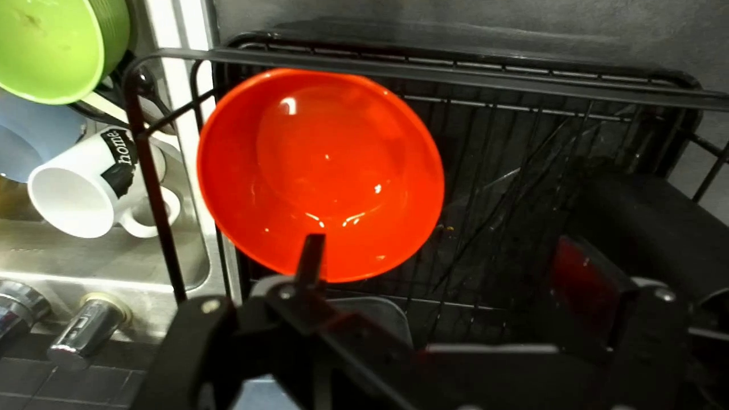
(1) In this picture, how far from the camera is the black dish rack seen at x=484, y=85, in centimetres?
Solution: Looks like 16.8 cm.
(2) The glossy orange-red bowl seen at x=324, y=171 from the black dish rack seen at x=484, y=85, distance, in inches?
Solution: The distance is about 5.4 in.
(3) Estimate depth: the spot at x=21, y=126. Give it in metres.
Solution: It's 0.425 m away.
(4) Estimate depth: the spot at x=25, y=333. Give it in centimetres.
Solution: The camera is 44.3 cm from the spot at x=25, y=333.
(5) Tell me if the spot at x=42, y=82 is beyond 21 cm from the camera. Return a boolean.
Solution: True
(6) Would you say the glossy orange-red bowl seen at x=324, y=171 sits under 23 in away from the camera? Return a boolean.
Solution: True
